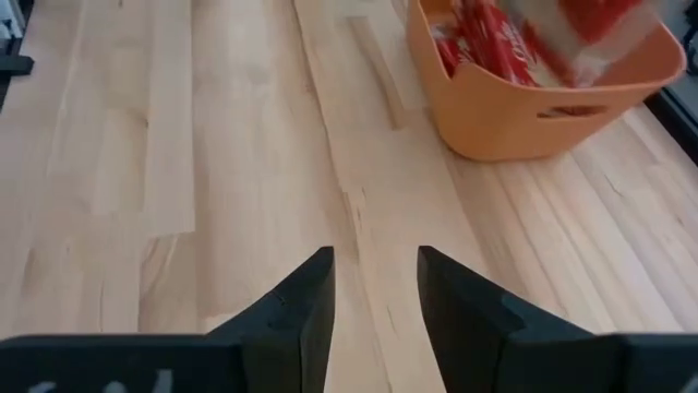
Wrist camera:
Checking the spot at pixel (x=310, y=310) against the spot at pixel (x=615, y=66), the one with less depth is the spot at pixel (x=310, y=310).
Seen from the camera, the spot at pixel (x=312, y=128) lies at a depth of 383 mm.
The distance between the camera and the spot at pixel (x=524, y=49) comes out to 359 mm.
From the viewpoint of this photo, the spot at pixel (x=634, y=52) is 317 mm away.
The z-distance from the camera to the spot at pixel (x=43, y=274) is 291 mm.
